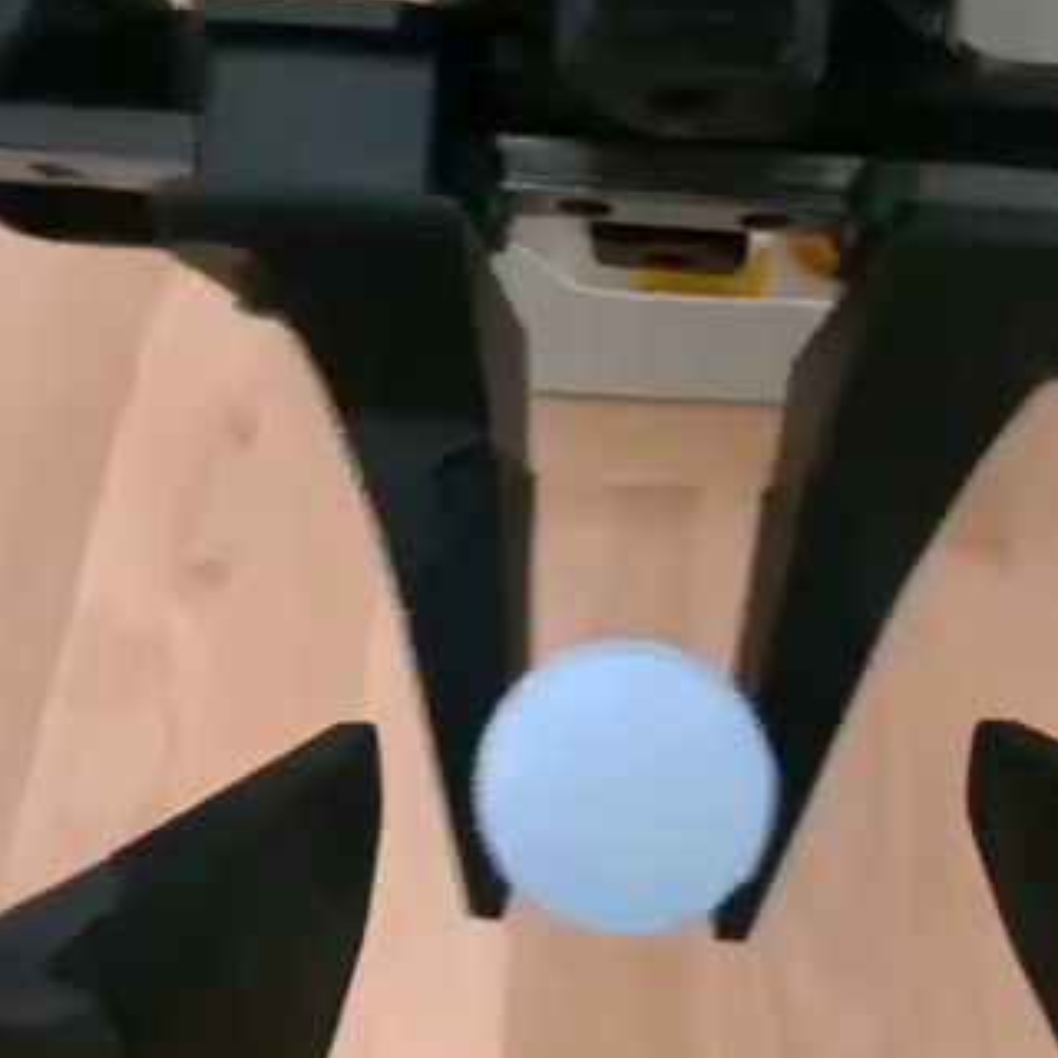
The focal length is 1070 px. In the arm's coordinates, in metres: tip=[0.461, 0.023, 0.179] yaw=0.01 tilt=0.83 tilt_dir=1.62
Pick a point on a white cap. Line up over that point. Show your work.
White cap: at (623, 778)
Going straight down, the gripper lands at: (682, 774)
Error right in the picture ~ -0.006 m
Error up in the picture ~ -0.005 m
Picture right, in the arm's axes = (cos(yaw), sin(yaw)) = (cos(0.01), sin(0.01)) = (1.000, 0.010)
Picture up, in the arm's axes = (-sin(yaw), cos(yaw)) = (-0.010, 1.000)
Move = error right * picture right + error up * picture up = -0.006 * (1.000, 0.010) + (-0.005) * (-0.010, 1.000) = (-0.006, -0.005) m
Target = tip + move = (0.461, 0.023) + (-0.006, -0.005) = (0.455, 0.018) m
Distance to move = sqrt((-0.006)**2 + (-0.005)**2) = 0.008 m
Lined up to begin with (within 0.02 m)? 0.008 < 0.02, so yes
